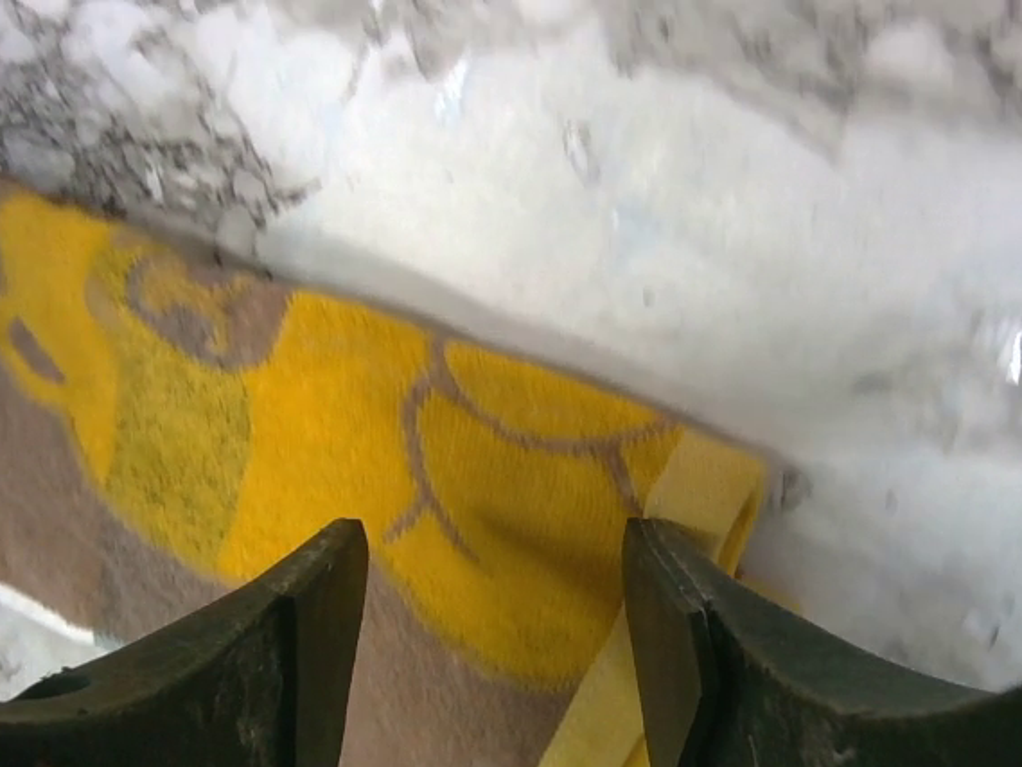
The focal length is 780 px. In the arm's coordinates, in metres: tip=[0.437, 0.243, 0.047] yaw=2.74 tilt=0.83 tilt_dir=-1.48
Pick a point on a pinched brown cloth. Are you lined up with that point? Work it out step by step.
Pinched brown cloth: pixel (205, 408)
Where the gripper would land if it went straight down: (538, 510)
Error right in the image ~ -0.093 m
Error up in the image ~ 0.017 m
Image right, in the arm's axes = (cos(yaw), sin(yaw)) = (cos(2.74), sin(2.74)) = (-0.920, 0.391)
Image up, in the arm's axes = (-sin(yaw), cos(yaw)) = (-0.391, -0.920)
Move = error right * image right + error up * image up = -0.093 * (-0.920, 0.391) + 0.017 * (-0.391, -0.920) = (0.079, -0.052) m
New position = tip + move = (0.437, 0.243) + (0.079, -0.052) = (0.516, 0.191) m
Distance to move = sqrt(0.079**2 + (-0.052)**2) = 0.095 m
Lined up (within 0.02 m)? 0.095 >= 0.02, so no
